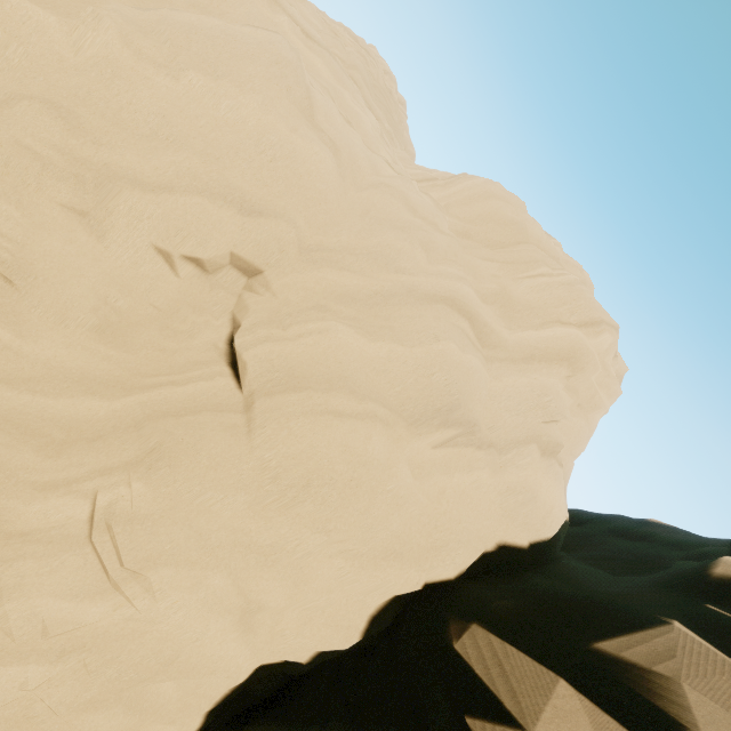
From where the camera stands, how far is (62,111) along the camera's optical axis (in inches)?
227

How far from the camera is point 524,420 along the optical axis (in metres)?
7.19

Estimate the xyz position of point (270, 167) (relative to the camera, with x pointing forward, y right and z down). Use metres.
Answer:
(6.75, -1.76, -3.66)

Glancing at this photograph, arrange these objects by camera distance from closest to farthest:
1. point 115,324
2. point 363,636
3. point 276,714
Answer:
point 363,636 < point 115,324 < point 276,714

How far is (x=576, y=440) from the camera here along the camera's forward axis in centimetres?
811

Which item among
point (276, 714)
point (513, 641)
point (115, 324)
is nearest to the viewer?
point (513, 641)

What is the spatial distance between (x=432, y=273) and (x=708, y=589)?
6829mm

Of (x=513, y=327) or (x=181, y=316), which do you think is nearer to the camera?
(x=181, y=316)

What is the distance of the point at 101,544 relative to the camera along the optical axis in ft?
17.2

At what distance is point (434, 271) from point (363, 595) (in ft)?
20.7

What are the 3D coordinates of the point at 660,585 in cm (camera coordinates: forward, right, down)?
(595, 480, 358)

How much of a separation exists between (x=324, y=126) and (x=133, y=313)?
5412 mm

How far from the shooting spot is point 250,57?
21.5ft

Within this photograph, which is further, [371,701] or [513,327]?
[513,327]

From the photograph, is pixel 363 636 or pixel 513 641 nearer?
pixel 513 641

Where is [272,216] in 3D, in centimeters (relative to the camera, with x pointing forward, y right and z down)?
(676, -172, -276)

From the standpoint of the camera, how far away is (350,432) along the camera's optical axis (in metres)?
5.80

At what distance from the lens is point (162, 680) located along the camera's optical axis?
5289 millimetres

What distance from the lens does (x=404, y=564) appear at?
624 cm

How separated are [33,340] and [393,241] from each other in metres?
6.65

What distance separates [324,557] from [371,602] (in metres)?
1.30

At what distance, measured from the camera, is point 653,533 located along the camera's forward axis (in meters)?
10.0

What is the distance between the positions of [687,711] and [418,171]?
42.4 ft
